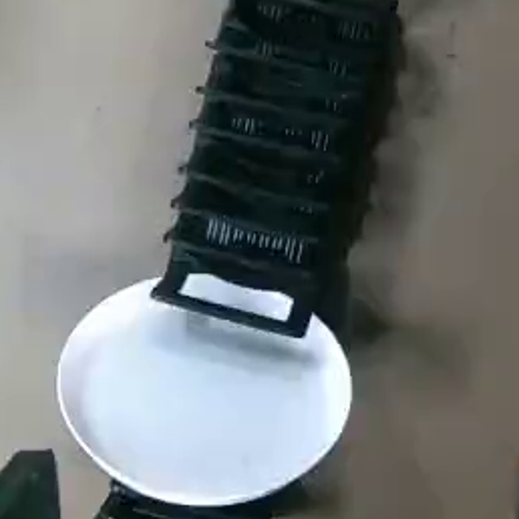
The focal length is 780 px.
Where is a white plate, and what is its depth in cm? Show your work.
Pixel: (198, 409)
Endpoints: (58, 367), (338, 432)
Apparent span = sqrt((338 - 58)**2 + (432 - 367)**2) = 287 px
Physical span ~ 17.7 cm
Distance = focal length * physical span / apparent span = 780 * 17.7 / 287 = 48.1 cm
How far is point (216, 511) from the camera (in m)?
0.535
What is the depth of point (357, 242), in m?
0.574
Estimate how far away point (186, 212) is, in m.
0.537
